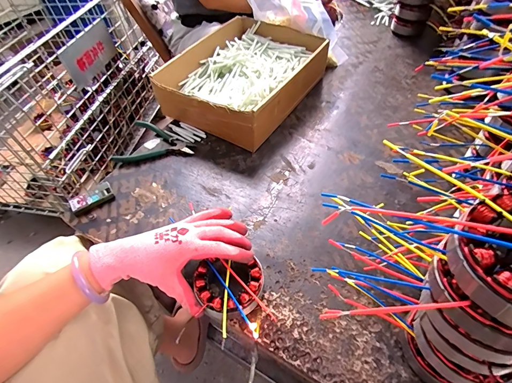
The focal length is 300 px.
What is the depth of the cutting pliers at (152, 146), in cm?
57.5
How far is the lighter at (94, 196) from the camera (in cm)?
50.6
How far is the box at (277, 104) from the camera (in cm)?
65.4
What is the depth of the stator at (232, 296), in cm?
38.2
